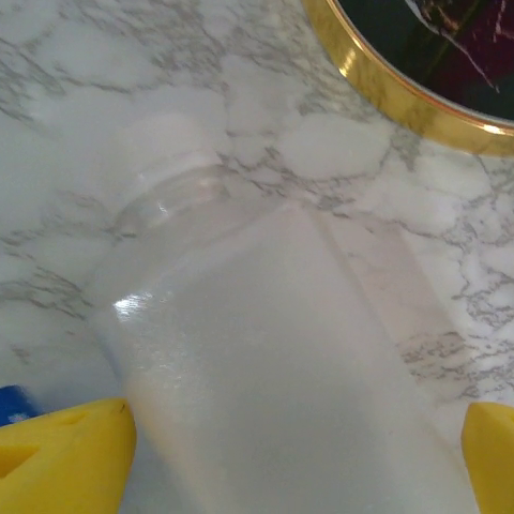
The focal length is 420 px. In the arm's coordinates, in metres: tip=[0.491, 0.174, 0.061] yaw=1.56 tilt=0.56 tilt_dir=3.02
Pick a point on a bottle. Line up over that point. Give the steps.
Bottle: at (269, 386)
Spot straight below the gripper: (289, 389)
Offset right in the image ≈ -0.006 m
Offset up in the image ≈ 0.001 m
Image right, in the arm's axes = (cos(yaw), sin(yaw)) = (cos(1.56), sin(1.56)) = (0.011, 1.000)
Image up, in the arm's axes = (-sin(yaw), cos(yaw)) = (-1.000, 0.011)
Move = offset right × image right + offset up × image up = -0.006 × (0.011, 1.000) + 0.001 × (-1.000, 0.011) = (-0.001, -0.006) m
Goal = tip + move = (0.491, 0.174) + (-0.001, -0.006) = (0.490, 0.168) m
Length of the move = √((-0.001)² + (-0.006)²) = 0.006 m
Lined up before moving (within 0.02 m)? 0.006 < 0.02, so yes
